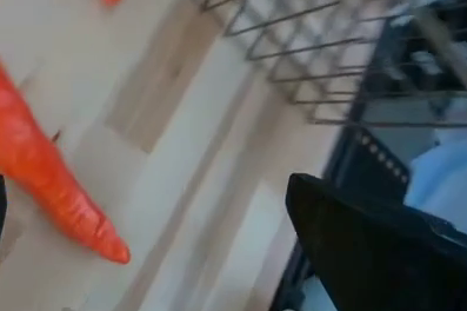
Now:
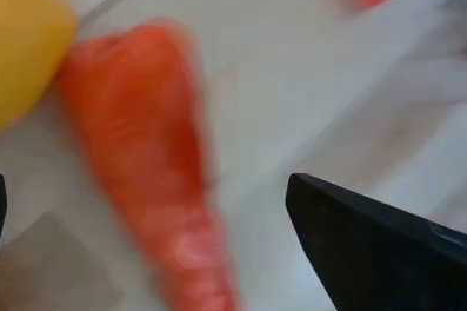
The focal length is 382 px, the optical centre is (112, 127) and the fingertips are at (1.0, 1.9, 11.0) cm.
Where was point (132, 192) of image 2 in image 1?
out of view
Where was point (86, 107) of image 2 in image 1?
out of view
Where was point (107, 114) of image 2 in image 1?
out of view
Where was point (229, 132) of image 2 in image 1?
[56, 102]
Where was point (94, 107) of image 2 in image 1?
out of view
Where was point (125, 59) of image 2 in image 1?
out of view
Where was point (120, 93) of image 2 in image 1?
out of view
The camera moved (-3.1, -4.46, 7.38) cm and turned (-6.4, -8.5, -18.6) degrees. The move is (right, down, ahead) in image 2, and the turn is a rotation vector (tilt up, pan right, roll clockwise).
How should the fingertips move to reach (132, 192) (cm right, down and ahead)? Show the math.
Match in image 1: out of view, so can't triangulate
Depth ~ 10.4 cm
Right of the camera = (x - centre x) * depth / focal length = (132 - 112) * 10.4 / 382 = 0.5 cm
Down from the camera = (y - centre y) * depth / focal length = (192 - 127) * 10.4 / 382 = 1.8 cm
Offset = (right, down, depth) - fingertips = (0.5, 1.8, 10.4) - (1.0, 1.9, 11.0) = (-0.5, -0.1, -0.6) cm
Between the fingers? yes
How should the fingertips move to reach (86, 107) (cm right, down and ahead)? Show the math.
Match in image 1: out of view, so can't triangulate
Depth ~ 9.6 cm
Right of the camera = (x - centre x) * depth / focal length = (86 - 112) * 9.6 / 382 = -0.7 cm
Down from the camera = (y - centre y) * depth / focal length = (107 - 127) * 9.6 / 382 = -0.5 cm
Offset = (right, down, depth) - fingertips = (-0.7, -0.5, 9.6) - (1.0, 1.9, 11.0) = (-1.7, -2.4, -1.4) cm
Between the fingers? no
